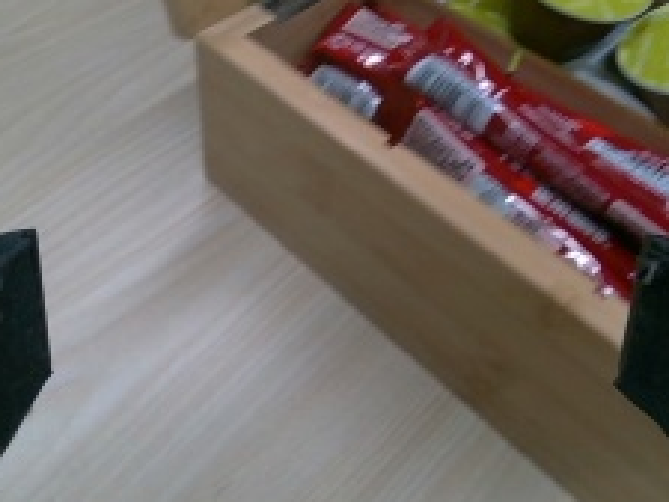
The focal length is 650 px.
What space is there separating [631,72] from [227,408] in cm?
18.2

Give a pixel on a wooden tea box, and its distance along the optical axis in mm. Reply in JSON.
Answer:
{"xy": [420, 239], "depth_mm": 194}

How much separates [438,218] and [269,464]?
0.10 metres

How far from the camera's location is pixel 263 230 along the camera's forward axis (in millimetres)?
264

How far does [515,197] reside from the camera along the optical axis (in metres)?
0.19

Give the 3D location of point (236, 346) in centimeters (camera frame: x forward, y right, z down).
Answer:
(23.3, -3.6, 3.4)

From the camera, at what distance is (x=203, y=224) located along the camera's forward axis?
263 millimetres

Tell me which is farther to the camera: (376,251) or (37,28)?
(37,28)

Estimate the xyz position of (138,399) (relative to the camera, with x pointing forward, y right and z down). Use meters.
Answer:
(0.217, -0.067, 0.051)

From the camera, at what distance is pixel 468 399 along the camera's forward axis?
22.7cm

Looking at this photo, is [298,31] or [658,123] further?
[298,31]

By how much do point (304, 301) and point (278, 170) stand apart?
0.168 feet

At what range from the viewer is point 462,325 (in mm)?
205

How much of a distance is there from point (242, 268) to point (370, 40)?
9.9cm

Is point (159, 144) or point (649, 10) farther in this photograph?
point (159, 144)

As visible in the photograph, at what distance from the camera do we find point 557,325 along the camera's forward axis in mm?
174

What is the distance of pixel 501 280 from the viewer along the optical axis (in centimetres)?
18.0

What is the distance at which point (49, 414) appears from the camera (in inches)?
8.29
